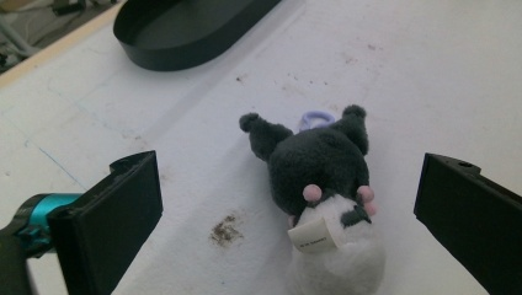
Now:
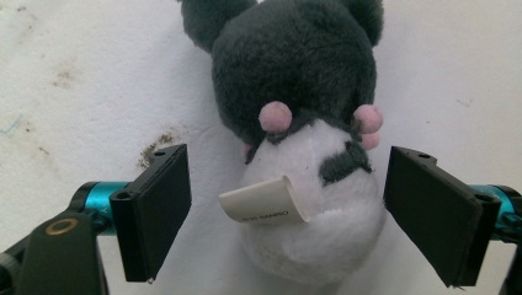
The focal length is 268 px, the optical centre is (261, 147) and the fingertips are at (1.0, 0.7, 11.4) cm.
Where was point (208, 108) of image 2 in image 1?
[260, 197]
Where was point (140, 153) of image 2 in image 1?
[212, 229]
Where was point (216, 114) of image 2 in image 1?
[266, 200]
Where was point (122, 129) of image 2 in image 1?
[199, 213]
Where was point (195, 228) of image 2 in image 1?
[252, 284]
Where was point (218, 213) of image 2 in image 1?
[269, 272]
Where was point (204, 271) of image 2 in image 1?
out of view
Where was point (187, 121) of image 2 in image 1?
[245, 206]
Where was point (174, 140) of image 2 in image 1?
[235, 219]
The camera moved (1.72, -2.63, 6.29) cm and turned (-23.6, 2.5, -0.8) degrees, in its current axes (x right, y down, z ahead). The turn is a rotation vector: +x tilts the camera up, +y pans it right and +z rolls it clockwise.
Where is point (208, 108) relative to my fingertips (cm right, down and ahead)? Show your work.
Match in image 1: (260, 197)
Lens distortion: small
Corrected for the turn = (260, 197) rotated by (23.6, -2.5, 0.8) degrees = (248, 85)
Shift in x = 248 - 208 = 40 px
Pixels from centre = 248 - 261 = -13 px
Depth = (focal length · move right - pixels from centre · move ahead) / shift = (268 · 1.72 - (-13) · 6.29) / 40 = (460.96 - (-81.77)) / 40 = 542.73 / 40 = 13.6 cm
Right of the camera = (x - centre x) · depth / focal length = (208 - 261) · 13.6 / 268 = -2.7 cm
Down from the camera = (y - centre y) · depth / focal length = (108 - 147) · 13.6 / 268 = -2.0 cm
From the fingertips = (right, down, depth) - fingertips = (-2.7, -2.0, 13.6) - (1.0, 0.7, 11.4) = (-3.7, -2.7, 2.2) cm
Between the fingers? no
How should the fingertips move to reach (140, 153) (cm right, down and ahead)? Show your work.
Match in image 1: (212, 229)
Lens distortion: small
Corrected for the turn = (212, 229) rotated by (23.6, -2.5, 0.8) degrees = (201, 115)
Shift in x = 201 - 140 = 61 px
Pixels from centre = 201 - 261 = -60 px
Depth = (focal length · move right - pixels from centre · move ahead) / shift = (268 · 1.72 - (-60) · 6.29) / 61 = (460.96 - (-377.4)) / 61 = 838.36 / 61 = 13.7 cm
Right of the camera = (x - centre x) · depth / focal length = (140 - 261) · 13.7 / 268 = -6.2 cm
Down from the camera = (y - centre y) · depth / focal length = (153 - 147) · 13.7 / 268 = 0.3 cm
From the fingertips = (right, down, depth) - fingertips = (-6.2, 0.3, 13.7) - (1.0, 0.7, 11.4) = (-7.2, -0.4, 2.3) cm
Between the fingers? no
